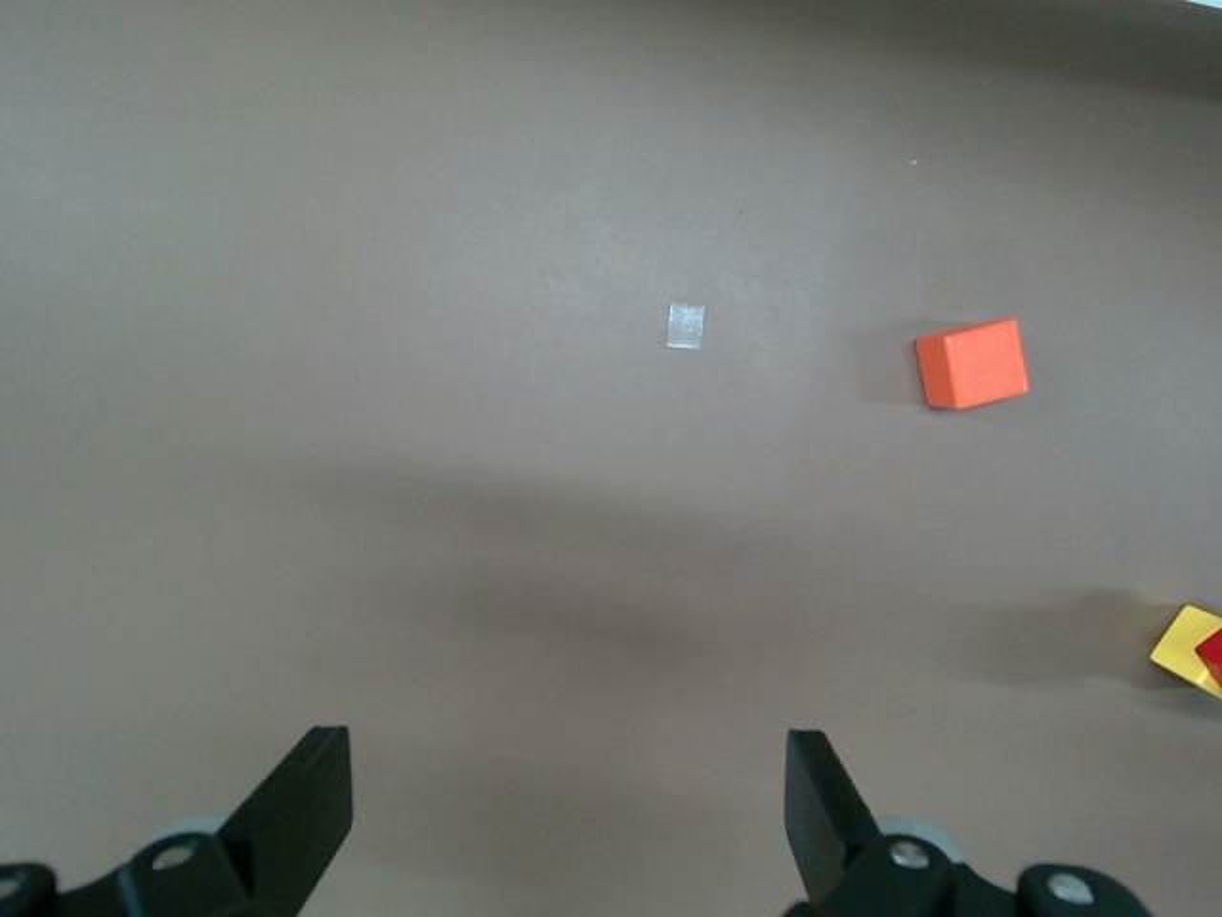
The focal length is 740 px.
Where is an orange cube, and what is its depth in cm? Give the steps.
Position in the image: (974, 363)
Edges: (965, 327), (980, 404)
Size in the image = √((980 − 965)² + (404 − 327)²) = 78 px
Physical size ≈ 5.2 cm
Distance from the camera = focal length × physical size / size in the image = 740 × 5.2 / 78 = 49.3 cm
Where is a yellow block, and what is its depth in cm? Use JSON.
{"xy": [1194, 625], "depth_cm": 53.7}
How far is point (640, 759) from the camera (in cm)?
57.0
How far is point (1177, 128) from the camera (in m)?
0.508
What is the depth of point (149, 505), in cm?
53.9
